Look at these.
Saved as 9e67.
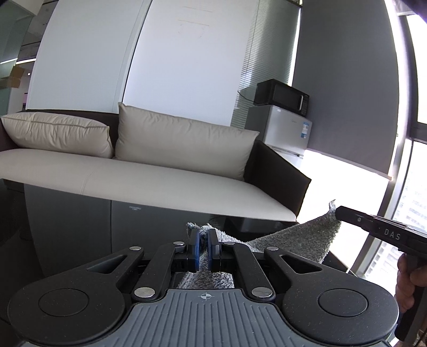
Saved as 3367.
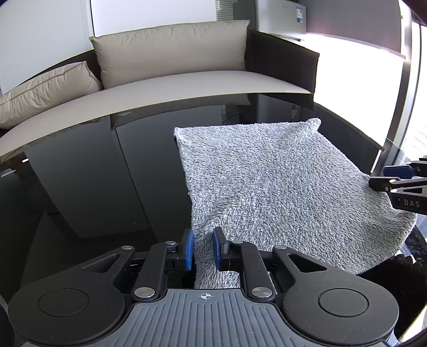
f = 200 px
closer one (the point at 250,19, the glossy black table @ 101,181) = the glossy black table @ 101,181
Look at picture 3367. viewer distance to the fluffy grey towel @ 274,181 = 0.22 m
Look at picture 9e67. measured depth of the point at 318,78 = 1.43 m
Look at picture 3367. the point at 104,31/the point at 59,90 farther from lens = the point at 104,31
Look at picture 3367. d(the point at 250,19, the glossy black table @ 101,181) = 1.57 m
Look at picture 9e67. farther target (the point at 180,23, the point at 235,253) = the point at 180,23
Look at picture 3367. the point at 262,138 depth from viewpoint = 0.29 m
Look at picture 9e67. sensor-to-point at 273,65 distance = 1.84 m
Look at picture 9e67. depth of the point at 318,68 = 1.41 m
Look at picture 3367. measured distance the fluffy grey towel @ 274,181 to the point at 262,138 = 0.10 m
